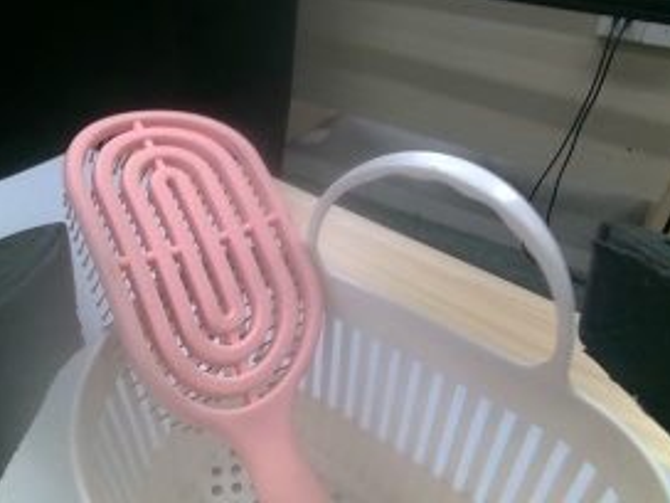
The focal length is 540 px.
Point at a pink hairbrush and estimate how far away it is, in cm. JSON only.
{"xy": [203, 262], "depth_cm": 17.9}
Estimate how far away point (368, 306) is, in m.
0.190
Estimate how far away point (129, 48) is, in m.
1.199
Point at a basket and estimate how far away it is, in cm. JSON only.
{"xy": [434, 422], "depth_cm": 18.9}
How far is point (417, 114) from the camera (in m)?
1.492
